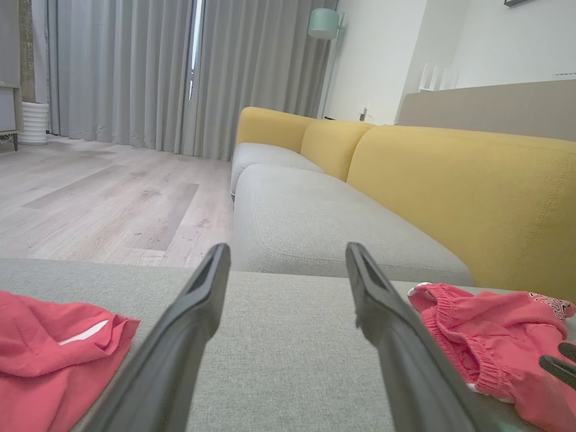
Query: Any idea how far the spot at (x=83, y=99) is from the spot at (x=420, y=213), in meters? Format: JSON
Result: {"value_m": 3.518}
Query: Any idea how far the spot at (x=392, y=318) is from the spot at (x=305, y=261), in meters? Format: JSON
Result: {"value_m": 0.536}
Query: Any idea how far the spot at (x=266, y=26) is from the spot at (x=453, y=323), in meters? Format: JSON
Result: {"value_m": 3.579}
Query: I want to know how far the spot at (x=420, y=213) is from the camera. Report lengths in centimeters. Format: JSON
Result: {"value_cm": 100.8}
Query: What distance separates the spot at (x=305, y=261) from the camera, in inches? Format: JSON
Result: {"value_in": 23.8}
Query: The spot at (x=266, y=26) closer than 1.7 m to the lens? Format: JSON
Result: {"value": false}
